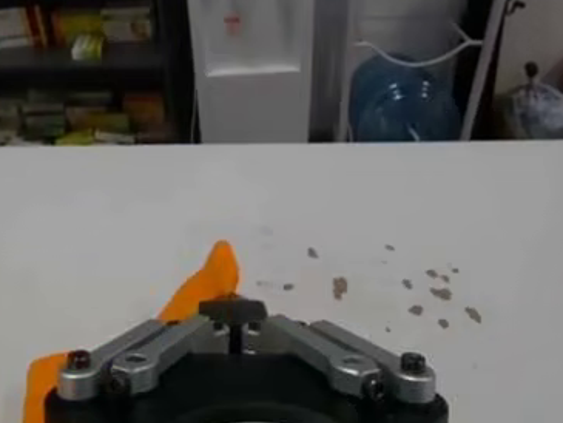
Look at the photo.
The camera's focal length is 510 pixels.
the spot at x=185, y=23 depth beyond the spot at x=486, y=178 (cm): 107.1
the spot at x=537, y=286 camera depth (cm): 30.3
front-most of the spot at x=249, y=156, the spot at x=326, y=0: spot at x=249, y=156
